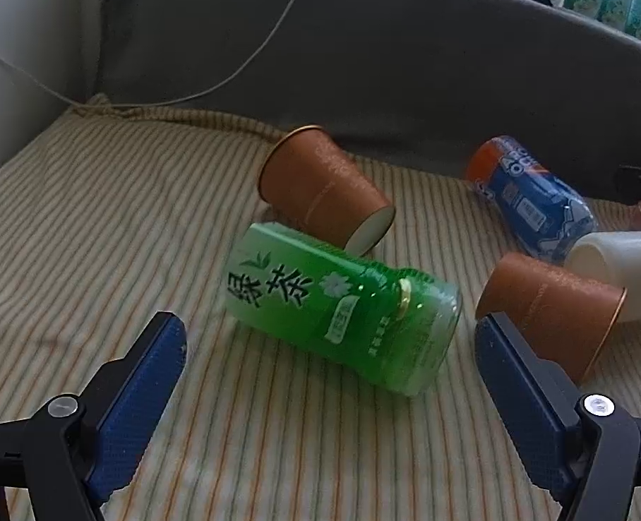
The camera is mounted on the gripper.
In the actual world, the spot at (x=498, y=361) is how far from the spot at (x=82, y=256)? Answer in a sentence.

From the spot at (x=498, y=361) to the spot at (x=82, y=256) it is 26.1 centimetres.

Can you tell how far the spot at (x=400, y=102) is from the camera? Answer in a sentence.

The depth of the spot at (x=400, y=102) is 42.4 centimetres.

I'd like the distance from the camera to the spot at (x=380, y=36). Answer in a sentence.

The spot at (x=380, y=36) lies at roughly 38.2 centimetres from the camera.

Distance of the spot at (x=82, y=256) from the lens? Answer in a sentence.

The depth of the spot at (x=82, y=256) is 26.2 centimetres.

